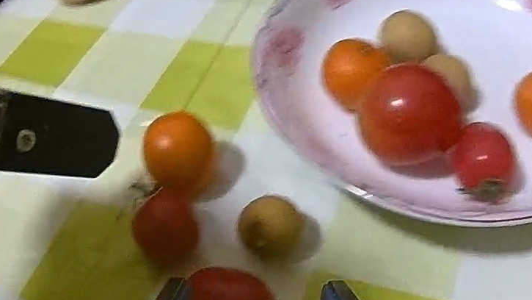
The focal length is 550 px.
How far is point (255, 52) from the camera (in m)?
0.240
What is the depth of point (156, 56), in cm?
29.6
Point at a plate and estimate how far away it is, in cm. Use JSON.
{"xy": [500, 12], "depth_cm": 26.7}
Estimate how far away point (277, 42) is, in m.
0.251
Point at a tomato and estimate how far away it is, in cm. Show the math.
Position in the image: (410, 115)
Endpoints: (361, 137), (451, 92)
Span in the image = sqrt((451 - 361)^2 + (137 - 92)^2) = 101 px
True span ≈ 3.9 cm
Distance from the camera = focal length * true span / span in the image = 550 * 3.9 / 101 = 21.2 cm
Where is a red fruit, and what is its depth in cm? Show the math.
Position in the image: (166, 231)
Endpoints: (145, 200), (188, 254)
Span in the image = sqrt((188 - 145)^2 + (254 - 200)^2) = 69 px
True span ≈ 2.6 cm
Distance from the camera = focal length * true span / span in the image = 550 * 2.6 / 69 = 20.7 cm
